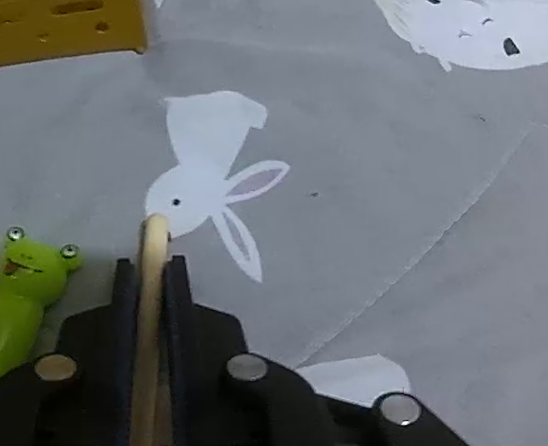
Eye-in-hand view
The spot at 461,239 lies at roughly 14.4 centimeters from the camera.
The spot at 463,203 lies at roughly 15.0 centimeters from the camera.
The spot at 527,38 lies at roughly 19.7 centimeters from the camera.
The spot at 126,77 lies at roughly 16.5 centimeters from the camera.
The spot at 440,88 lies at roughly 17.4 centimeters from the camera.
